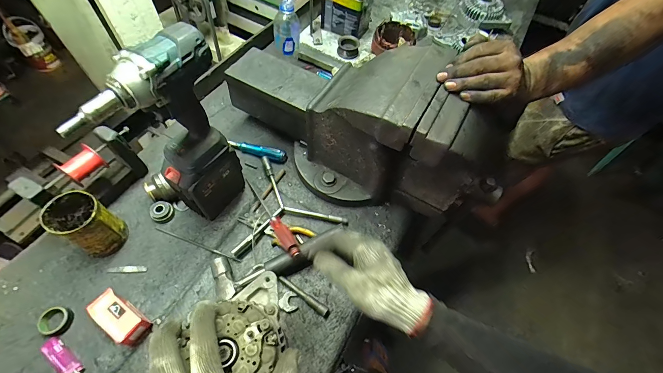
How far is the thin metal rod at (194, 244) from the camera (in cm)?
57.1
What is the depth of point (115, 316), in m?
0.459
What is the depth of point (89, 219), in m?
0.482
